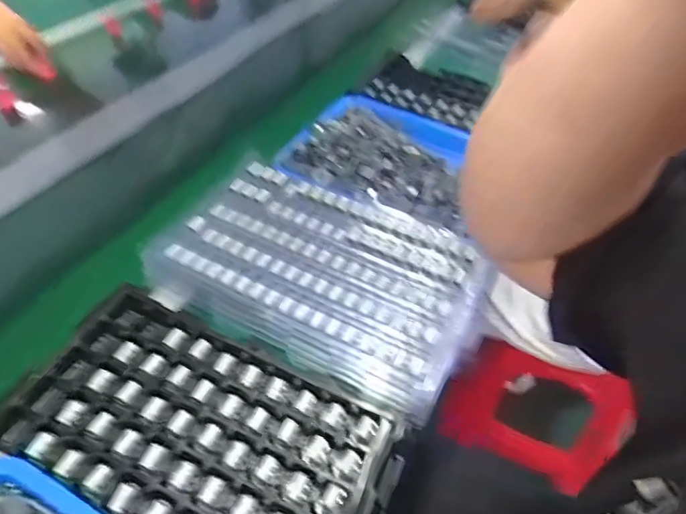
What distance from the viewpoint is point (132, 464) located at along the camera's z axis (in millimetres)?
453

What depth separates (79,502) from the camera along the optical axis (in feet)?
1.389

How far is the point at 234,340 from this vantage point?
54.6cm

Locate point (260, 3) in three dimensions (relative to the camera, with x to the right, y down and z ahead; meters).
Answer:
(-0.295, -0.912, 1.767)

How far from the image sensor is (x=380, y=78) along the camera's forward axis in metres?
0.970

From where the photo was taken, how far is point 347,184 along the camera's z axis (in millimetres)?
719

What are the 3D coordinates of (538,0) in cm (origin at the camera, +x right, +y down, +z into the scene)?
(46.0, -60.5, 115.6)

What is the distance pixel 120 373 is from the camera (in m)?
0.511

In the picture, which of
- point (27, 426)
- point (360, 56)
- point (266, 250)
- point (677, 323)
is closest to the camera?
point (677, 323)

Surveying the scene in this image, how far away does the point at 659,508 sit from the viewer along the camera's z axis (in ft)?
0.907

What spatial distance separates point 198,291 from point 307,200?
7.81 inches

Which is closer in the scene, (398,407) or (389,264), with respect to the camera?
(398,407)

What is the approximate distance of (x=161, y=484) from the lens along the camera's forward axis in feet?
1.467

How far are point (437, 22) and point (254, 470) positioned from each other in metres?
1.076

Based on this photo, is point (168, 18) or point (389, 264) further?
point (168, 18)

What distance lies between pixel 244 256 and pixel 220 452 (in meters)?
0.235

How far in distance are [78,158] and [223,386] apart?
164.1 centimetres

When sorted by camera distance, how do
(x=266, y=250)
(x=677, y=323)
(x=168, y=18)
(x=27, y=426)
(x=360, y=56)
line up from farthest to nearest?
1. (x=360, y=56)
2. (x=168, y=18)
3. (x=266, y=250)
4. (x=27, y=426)
5. (x=677, y=323)

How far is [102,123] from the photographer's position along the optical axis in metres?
1.778

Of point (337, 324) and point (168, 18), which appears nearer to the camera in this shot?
point (337, 324)

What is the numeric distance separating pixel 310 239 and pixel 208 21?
1312 mm

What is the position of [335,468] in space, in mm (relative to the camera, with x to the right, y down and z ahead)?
(-7, 197, 458)

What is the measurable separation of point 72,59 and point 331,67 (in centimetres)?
85.7
